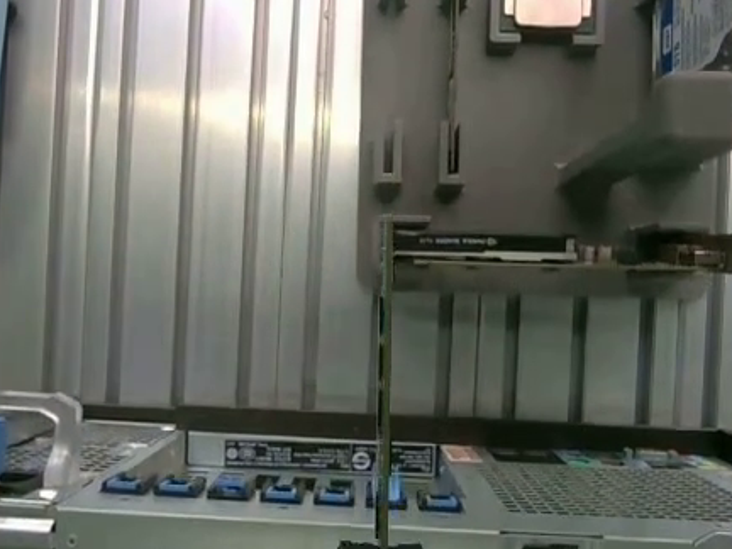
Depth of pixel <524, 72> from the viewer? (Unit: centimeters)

Around 40.0 centimeters.

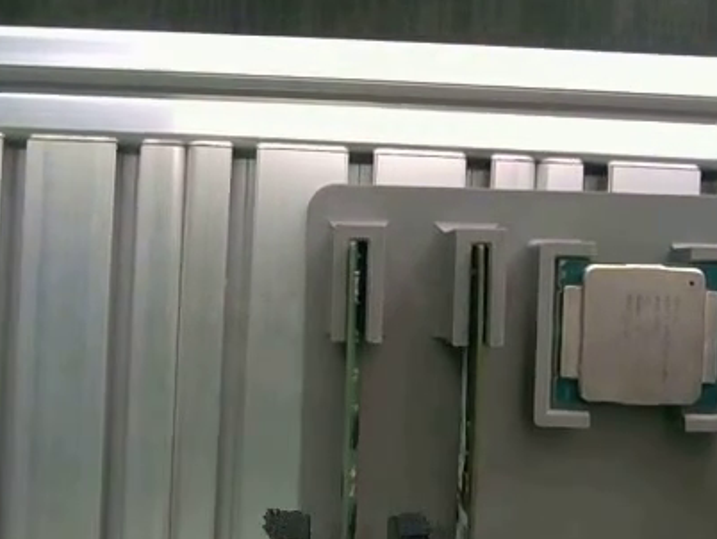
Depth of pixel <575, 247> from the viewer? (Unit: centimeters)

Around 22.4 centimeters.

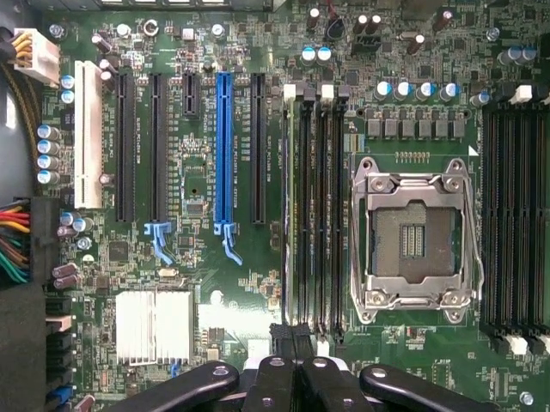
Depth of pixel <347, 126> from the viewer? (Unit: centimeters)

Around 21.1 centimeters.

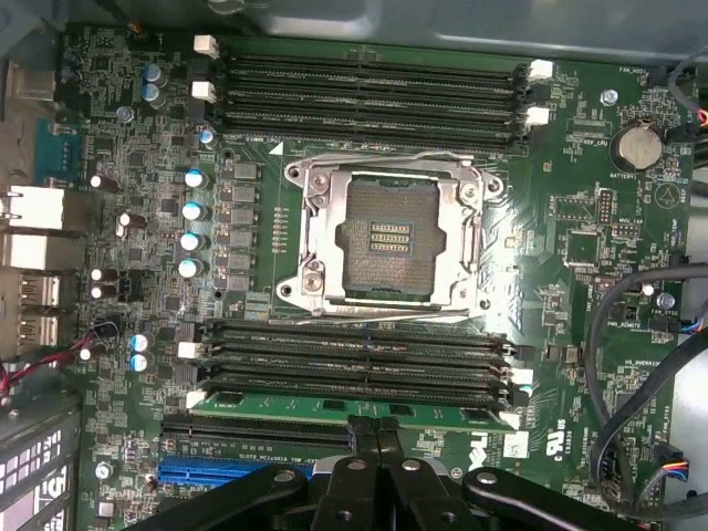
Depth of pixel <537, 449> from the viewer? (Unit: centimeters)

Around 21.1 centimeters.

